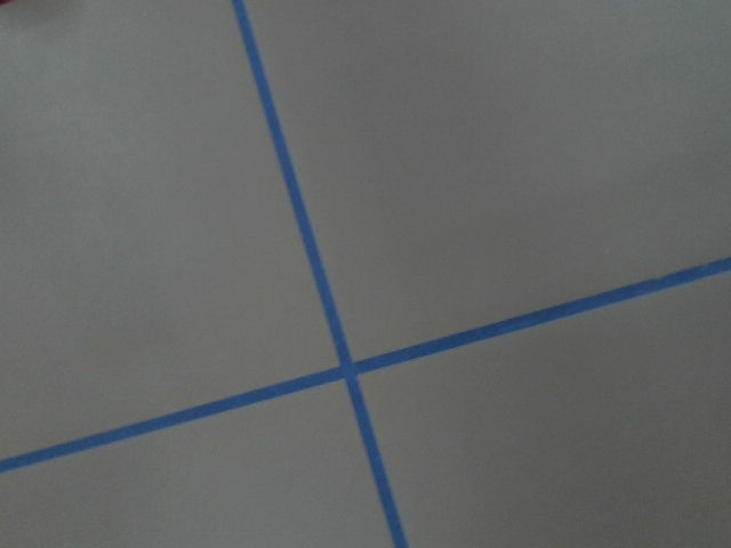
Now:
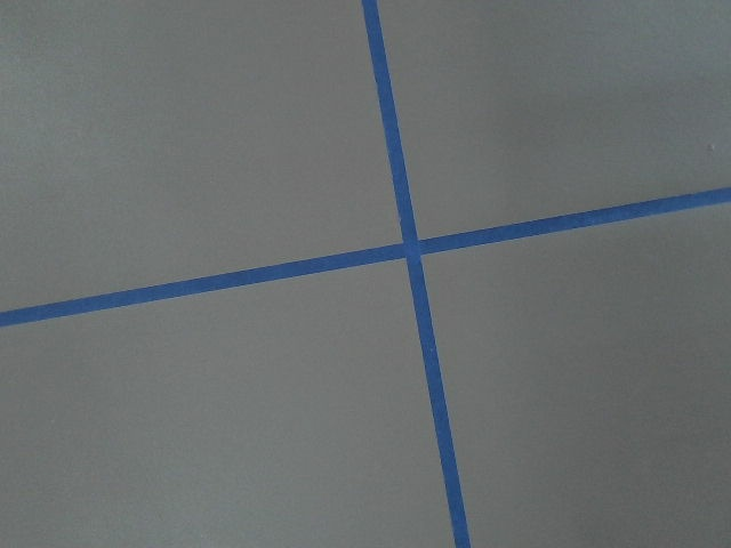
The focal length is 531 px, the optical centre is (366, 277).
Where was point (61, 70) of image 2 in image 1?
[53, 250]
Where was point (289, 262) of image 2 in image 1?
[245, 392]
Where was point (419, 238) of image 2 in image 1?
[353, 360]
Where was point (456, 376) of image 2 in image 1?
[399, 482]
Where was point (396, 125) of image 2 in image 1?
[324, 264]
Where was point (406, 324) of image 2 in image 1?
[350, 438]
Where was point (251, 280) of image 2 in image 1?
[215, 410]
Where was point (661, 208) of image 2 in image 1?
[566, 311]
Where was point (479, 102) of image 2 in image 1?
[392, 236]
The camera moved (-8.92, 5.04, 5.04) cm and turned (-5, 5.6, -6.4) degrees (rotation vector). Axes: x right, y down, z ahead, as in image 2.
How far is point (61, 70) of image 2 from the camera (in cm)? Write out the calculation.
Match in image 1: (53, 250)
Lens distortion: small
Corrected for the turn = (53, 250) rotated by (5, -5.6, 6.4) degrees = (-17, 159)
Shift in y = 159 − 70 = 89 px
Pixels from centre = 159 − 277 = -118 px
Depth = (focal length × move down − pixels from centre × move ahead) ÷ shift = (531 × 5.04 − (-118) × 5.04) ÷ 89 = (2676.24 − (-594.72)) ÷ 89 = 3270.96 ÷ 89 = 36.8 cm
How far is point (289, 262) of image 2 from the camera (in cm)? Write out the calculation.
Match in image 1: (245, 392)
Lens distortion: small
Corrected for the turn = (245, 392) rotated by (5, -5.6, 6.4) degrees = (181, 330)
Shift in x = 181 − 289 = -108 px
Pixels from centre = 181 − 366 = -185 px
Depth = (focal length × move right − pixels from centre × move ahead) ÷ shift = (531 × (-8.92) − (-185) × 5.04) ÷ (-108) = (-4736.52 − (-932.4)) ÷ (-108) = -3804.12 ÷ (-108) = 35.2 cm
